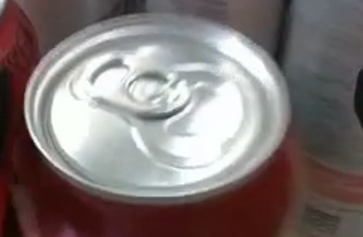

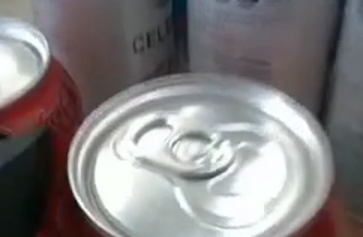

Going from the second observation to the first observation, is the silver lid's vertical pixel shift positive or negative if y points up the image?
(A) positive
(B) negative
(A)
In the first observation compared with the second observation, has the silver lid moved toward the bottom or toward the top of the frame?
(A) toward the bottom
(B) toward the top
(B)
